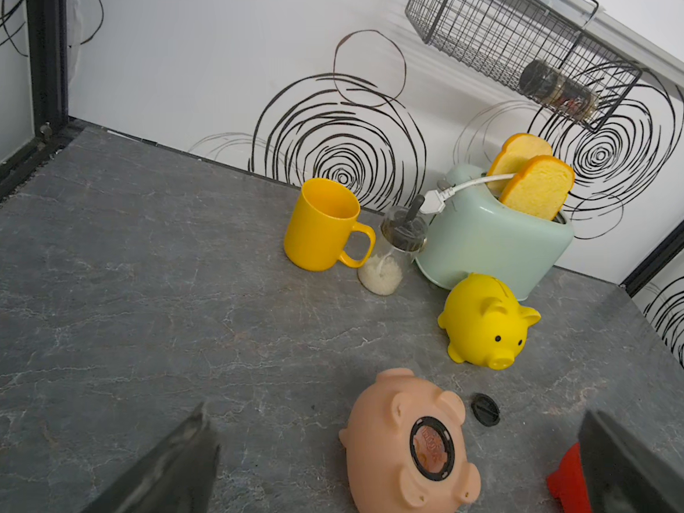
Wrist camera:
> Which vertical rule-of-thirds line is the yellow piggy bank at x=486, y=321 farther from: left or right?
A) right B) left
B
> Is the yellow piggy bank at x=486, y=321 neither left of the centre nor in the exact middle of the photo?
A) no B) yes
B
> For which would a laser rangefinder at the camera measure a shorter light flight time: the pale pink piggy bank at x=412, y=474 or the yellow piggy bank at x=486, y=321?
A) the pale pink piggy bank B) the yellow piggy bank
A
